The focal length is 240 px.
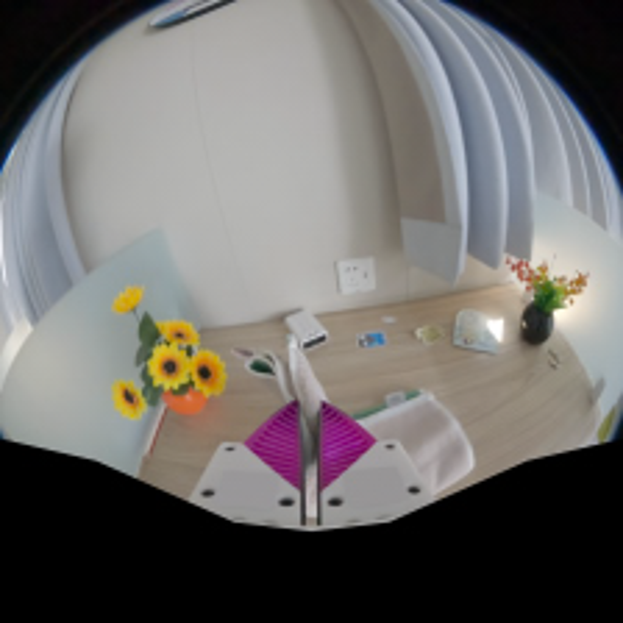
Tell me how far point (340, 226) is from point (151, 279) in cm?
44.0

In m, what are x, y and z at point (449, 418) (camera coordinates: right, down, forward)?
(0.209, 0.164, 0.300)

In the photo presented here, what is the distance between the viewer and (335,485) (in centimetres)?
7.1

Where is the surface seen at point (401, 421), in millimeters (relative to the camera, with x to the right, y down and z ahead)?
(136, 167, 323)

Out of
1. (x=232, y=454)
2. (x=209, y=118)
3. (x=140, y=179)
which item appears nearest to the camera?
(x=232, y=454)

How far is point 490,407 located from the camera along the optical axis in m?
0.32

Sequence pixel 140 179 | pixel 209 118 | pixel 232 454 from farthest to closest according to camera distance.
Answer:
pixel 140 179
pixel 209 118
pixel 232 454

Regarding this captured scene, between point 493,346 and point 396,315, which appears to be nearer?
point 493,346

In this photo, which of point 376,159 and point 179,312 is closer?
point 376,159

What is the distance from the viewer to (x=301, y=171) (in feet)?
1.45

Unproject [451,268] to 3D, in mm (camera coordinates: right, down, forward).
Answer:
(242, -73, 367)

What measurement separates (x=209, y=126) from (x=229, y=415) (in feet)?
1.95

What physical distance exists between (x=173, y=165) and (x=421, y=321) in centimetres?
68.7

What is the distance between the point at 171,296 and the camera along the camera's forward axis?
52.4 cm

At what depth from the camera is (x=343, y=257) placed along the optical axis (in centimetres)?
55.4

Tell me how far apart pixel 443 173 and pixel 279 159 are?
0.32 meters

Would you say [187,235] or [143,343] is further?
[187,235]

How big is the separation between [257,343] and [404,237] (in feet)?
1.36

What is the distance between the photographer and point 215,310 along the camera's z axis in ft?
2.06

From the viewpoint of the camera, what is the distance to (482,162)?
0.31m

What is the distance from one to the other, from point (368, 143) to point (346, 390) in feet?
1.63

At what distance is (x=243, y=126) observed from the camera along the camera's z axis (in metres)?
0.38

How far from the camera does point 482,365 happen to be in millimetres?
396
